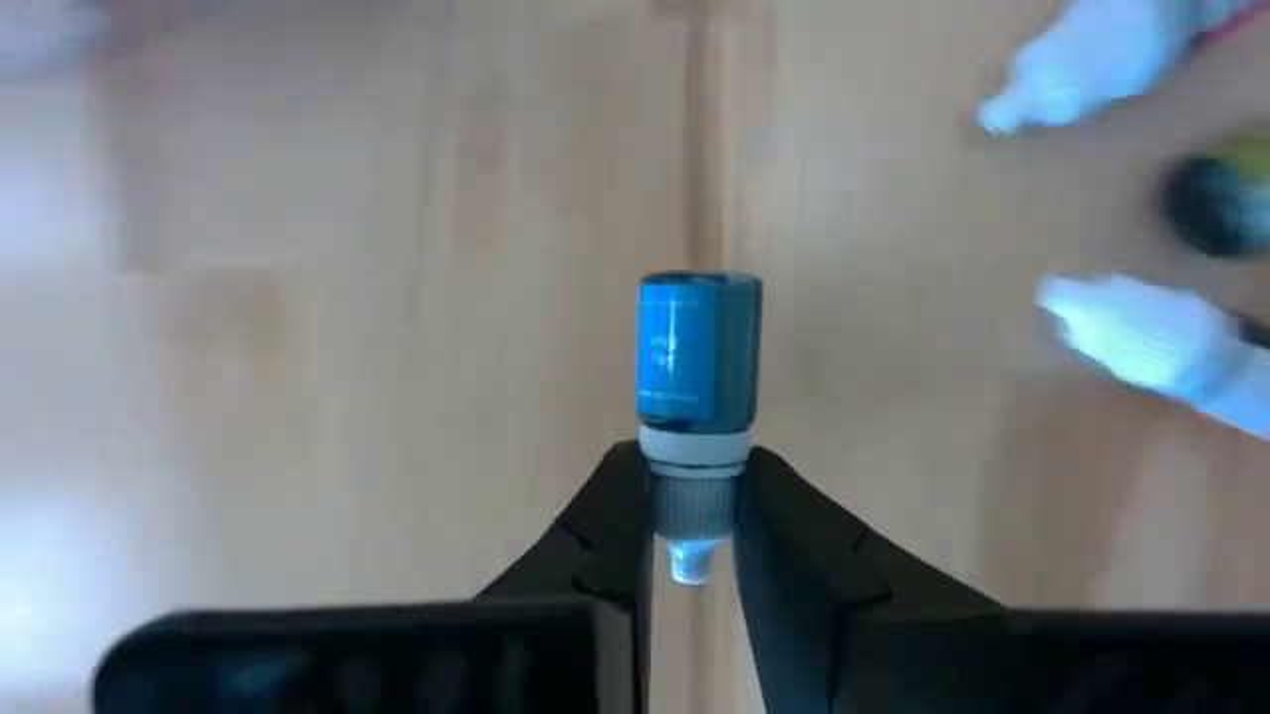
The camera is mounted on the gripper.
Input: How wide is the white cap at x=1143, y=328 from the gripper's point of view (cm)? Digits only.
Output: 1.7
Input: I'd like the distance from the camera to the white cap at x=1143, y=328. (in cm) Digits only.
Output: 10.7
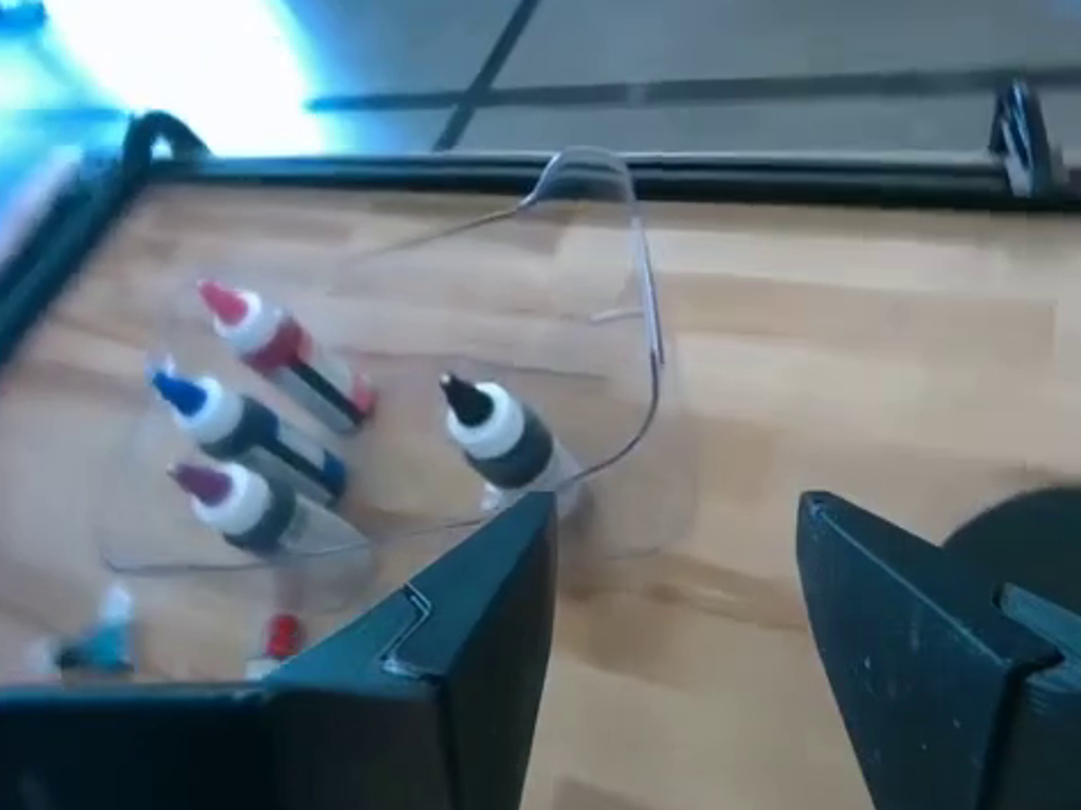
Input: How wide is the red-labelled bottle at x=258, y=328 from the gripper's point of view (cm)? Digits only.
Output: 3.1
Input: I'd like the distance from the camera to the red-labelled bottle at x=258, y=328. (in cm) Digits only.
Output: 36.7
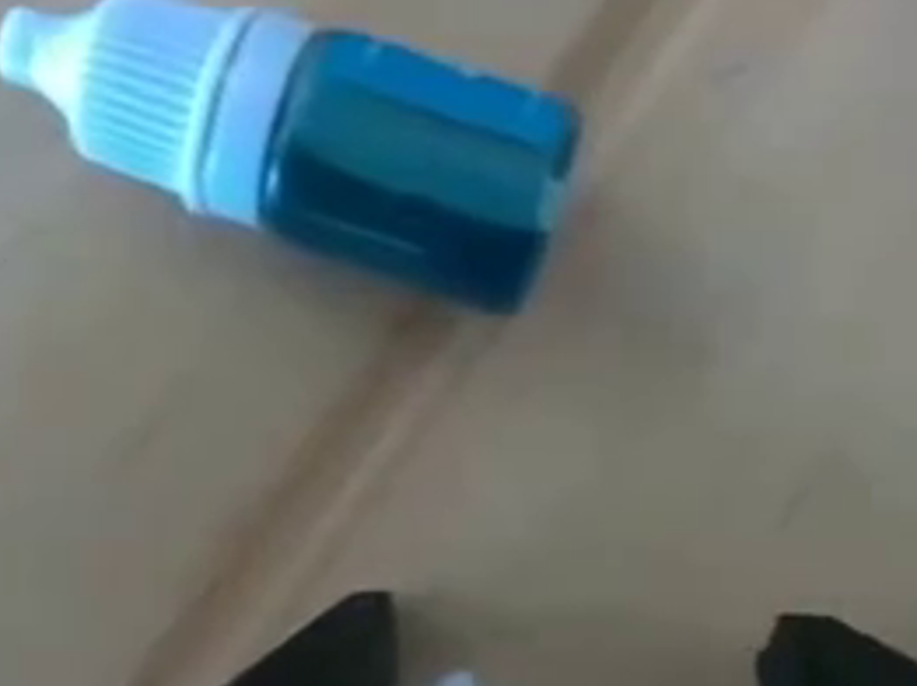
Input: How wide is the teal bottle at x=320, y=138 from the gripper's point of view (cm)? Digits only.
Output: 1.6
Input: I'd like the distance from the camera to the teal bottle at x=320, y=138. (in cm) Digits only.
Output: 8.8
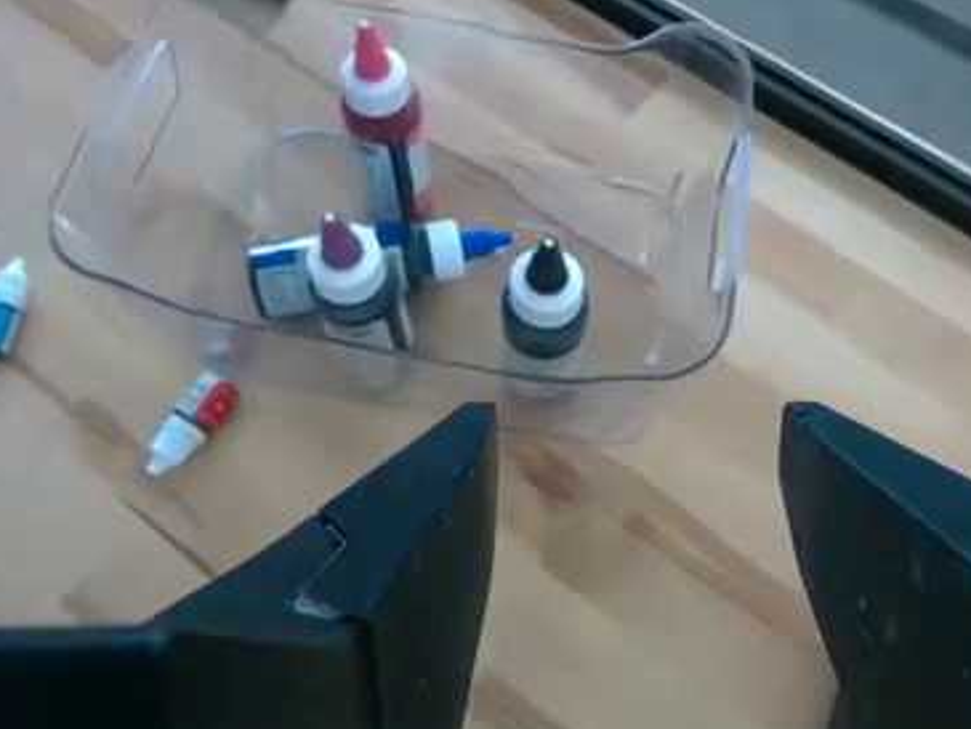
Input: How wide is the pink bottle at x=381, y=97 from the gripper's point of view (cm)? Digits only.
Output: 2.7
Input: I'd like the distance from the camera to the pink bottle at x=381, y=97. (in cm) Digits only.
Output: 31.1
